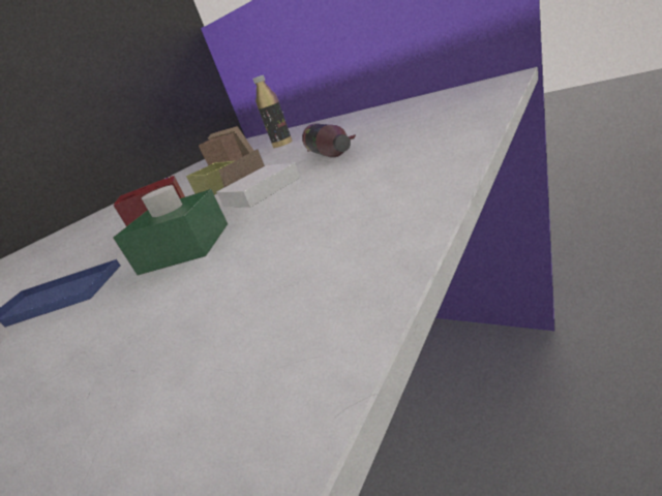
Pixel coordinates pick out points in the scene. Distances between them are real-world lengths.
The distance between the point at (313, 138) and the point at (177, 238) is 14.3 inches.
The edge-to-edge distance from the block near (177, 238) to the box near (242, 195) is 2.2 inches.
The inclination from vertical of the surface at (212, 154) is 0 deg.
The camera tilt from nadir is 64 deg.
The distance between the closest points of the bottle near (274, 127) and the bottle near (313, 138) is 10.2 inches.
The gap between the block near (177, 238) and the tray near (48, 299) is 2.0 inches.
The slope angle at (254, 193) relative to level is 89 deg.
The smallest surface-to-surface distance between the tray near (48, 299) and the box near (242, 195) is 7.5 inches.
